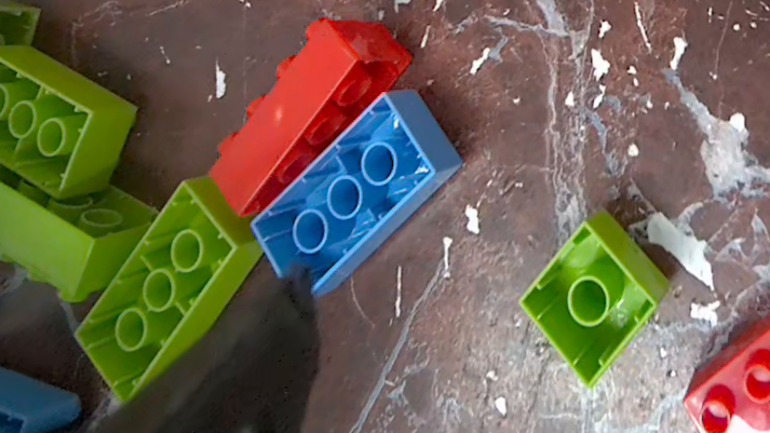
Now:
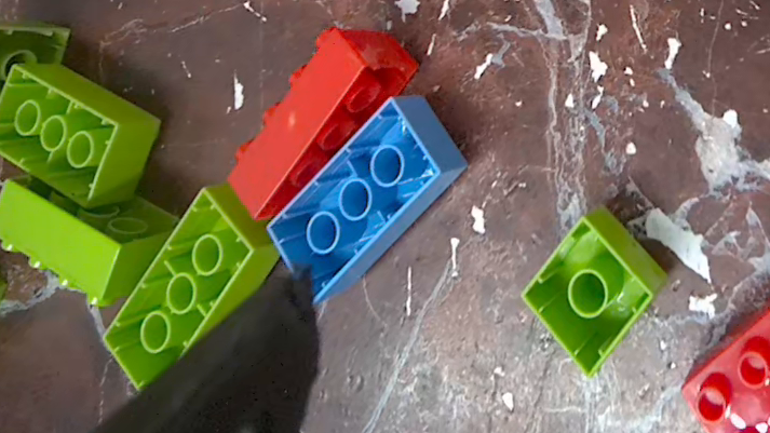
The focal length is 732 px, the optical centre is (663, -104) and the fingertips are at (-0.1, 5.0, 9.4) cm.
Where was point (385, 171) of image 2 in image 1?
[376, 169]
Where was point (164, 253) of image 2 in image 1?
[141, 247]
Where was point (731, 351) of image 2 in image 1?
[736, 363]
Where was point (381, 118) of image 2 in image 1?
[373, 113]
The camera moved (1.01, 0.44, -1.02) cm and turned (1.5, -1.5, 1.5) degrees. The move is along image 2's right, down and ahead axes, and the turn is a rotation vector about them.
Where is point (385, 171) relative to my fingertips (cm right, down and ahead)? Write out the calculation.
In image 1: (376, 169)
Lens distortion: small
Without the rotation = (376, 169) rotated by (-1.5, 1.5, -1.5) degrees = (403, 195)
Disparity in y = 195 - 171 = 24 px
Pixels from centre = 195 - (-104) = 299 px
Depth = (focal length × move down - pixels from centre × move ahead) / disparity = (732 × 0.44 - 299 × (-1.02)) / 24 = (322.08 - (-304.98)) / 24 = 627.06 / 24 = 26.1 cm
Right of the camera ≈ -9.9 cm
Down from the camera ≈ 9.2 cm
From the fingertips = (right, down, depth) - fingertips = (-9.9, 9.2, 26.1) - (-0.1, 5.0, 9.4) = (-9.8, 4.2, 16.7) cm
Between the fingers? no
